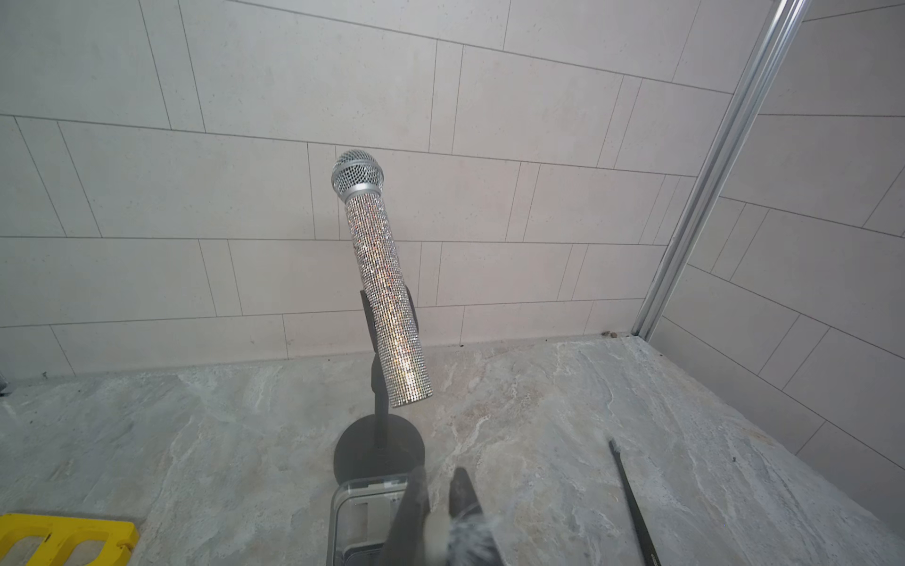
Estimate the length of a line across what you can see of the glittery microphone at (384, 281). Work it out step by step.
True span ~ 21.6 cm
Edge pixels: (350, 150), (416, 401)
Span in the image = sqrt((416 - 350)**2 + (401 - 150)**2) = 260 px
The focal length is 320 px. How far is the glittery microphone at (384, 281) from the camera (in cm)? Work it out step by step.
Depth = focal length * true span / span in the image = 320 * 21.6 / 260 = 26.6 cm
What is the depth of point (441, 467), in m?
0.394
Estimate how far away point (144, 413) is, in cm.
41.9
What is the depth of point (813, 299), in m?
0.483
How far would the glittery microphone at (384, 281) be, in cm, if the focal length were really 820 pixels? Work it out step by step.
Depth = focal length * true span / span in the image = 820 * 21.6 / 260 = 68.1 cm
